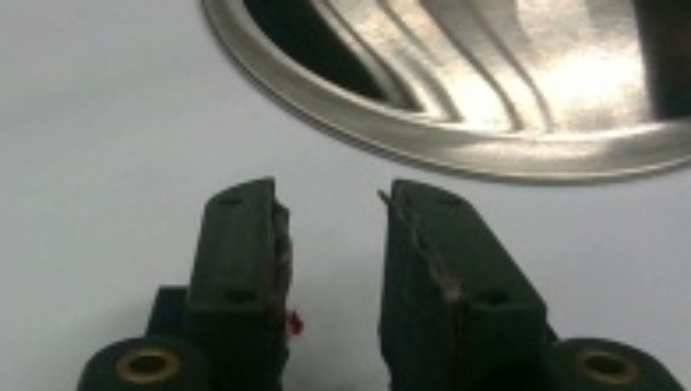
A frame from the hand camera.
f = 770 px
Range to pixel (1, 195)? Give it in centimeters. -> Approx. 14.3 centimeters.
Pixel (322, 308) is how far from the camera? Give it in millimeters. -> Approx. 131 millimeters.
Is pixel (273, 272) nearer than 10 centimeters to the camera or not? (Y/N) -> Y.
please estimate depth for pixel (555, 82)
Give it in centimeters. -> Approx. 16.3 centimeters.
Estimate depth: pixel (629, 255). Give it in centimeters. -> Approx. 14.1 centimeters.
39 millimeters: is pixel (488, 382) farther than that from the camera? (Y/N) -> Y.
